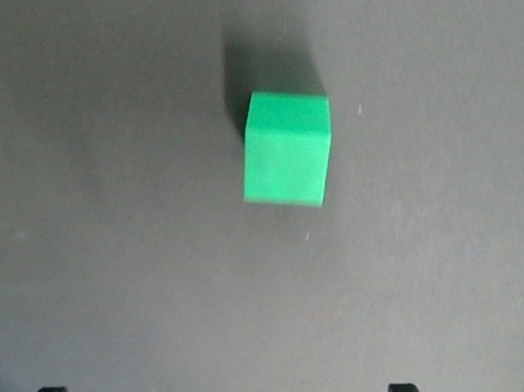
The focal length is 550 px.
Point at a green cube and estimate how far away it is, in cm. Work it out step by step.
Position in the image: (286, 129)
Edge pixels: (284, 203), (290, 94)
Apparent span = sqrt((290 - 284)**2 + (203 - 94)**2) = 109 px
True span ~ 4.9 cm
Distance = focal length * true span / apparent span = 550 * 4.9 / 109 = 24.7 cm
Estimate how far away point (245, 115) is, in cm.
25.7
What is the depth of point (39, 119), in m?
0.264
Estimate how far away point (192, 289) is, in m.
0.327
